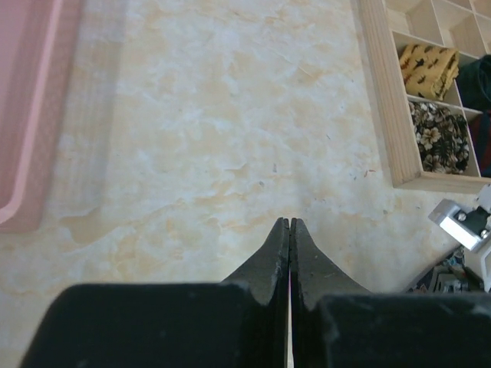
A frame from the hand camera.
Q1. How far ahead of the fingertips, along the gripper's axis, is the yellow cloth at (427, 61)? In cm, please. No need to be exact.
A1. The yellow cloth at (427, 61): 34 centimetres.

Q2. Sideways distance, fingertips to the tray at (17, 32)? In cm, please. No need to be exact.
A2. It comes to 25 centimetres left.

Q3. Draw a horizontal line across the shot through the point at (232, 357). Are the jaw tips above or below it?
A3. In the shot, the jaw tips are above the point at (232, 357).

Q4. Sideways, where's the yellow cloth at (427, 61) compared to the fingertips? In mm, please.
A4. About 191 millimetres right, I think.

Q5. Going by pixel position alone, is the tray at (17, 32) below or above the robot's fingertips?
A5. The tray at (17, 32) appears above the robot's fingertips in the frame.

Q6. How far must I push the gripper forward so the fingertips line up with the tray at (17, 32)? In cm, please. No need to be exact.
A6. Around 22 centimetres forward.

